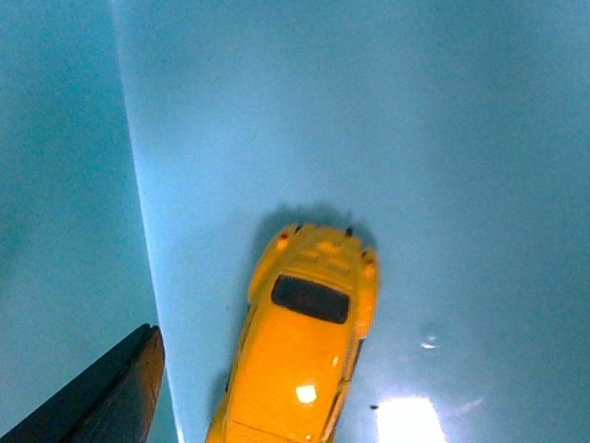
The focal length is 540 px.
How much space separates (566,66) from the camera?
0.197 m

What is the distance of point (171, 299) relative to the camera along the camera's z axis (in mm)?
216

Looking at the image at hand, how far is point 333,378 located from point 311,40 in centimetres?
12.4

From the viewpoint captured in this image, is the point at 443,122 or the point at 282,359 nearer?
the point at 282,359

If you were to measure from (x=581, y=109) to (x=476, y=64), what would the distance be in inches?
1.71

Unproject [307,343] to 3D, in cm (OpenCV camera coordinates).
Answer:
(0.4, 4.0, 17.7)

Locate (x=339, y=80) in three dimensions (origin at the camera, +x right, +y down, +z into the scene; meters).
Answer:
(0.017, -0.054, 0.204)

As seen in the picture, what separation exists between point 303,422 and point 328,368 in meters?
0.020

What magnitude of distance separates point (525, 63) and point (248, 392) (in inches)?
6.20

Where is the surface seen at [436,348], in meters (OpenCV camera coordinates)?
(0.057, 0.051, 0.211)

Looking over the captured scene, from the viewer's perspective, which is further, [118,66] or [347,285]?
[118,66]

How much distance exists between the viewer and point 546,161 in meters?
0.201

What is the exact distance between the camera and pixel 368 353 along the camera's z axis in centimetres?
21.3

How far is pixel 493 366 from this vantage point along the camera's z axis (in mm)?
210

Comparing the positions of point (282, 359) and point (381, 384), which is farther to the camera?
point (381, 384)

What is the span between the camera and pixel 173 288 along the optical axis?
0.216m

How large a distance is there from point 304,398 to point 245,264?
0.193 ft

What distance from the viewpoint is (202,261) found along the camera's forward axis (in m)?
0.215

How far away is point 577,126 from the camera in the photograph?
0.198 metres

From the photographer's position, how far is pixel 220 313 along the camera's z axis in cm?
21.4

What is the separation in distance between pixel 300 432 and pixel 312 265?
5.6 cm
